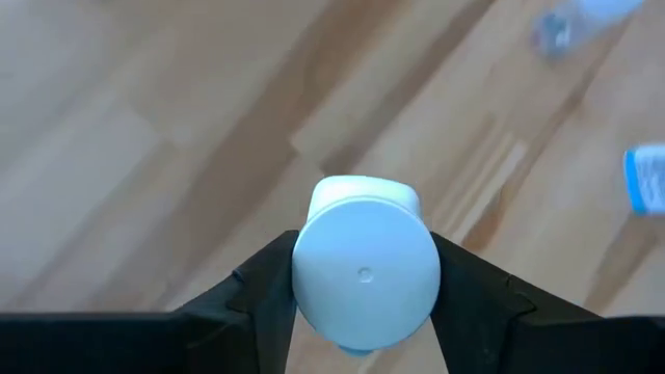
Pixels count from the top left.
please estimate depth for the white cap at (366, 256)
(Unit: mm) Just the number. 85
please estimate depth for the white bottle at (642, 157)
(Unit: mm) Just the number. 241
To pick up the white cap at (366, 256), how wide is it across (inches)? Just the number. 1.5
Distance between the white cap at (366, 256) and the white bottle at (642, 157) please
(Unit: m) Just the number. 0.268
